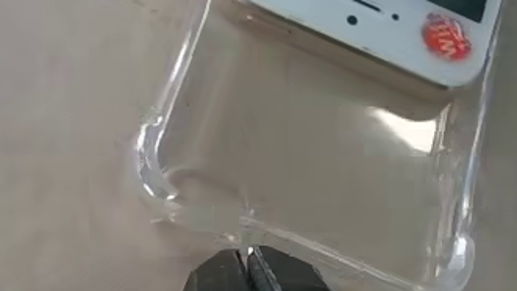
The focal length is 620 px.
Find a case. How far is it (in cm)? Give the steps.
Pixel: (274, 144)
Edges: (179, 50), (475, 173)
Size in pixels = √((475 - 179)² + (173 - 50)²) = 321 px
Actual size ≈ 6.4 cm
Depth = focal length · actual size / size in pixels = 620 · 6.4 / 321 = 12.4 cm
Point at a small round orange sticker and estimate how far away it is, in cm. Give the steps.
Pixel: (444, 35)
Edges: (424, 26), (470, 49)
Size in pixels = √((470 - 424)² + (49 - 26)²) = 51 px
Actual size ≈ 1.0 cm
Depth = focal length · actual size / size in pixels = 620 · 1.0 / 51 = 12.2 cm
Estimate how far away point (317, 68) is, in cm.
12.7
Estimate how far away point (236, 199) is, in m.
0.115
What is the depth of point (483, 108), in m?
0.128
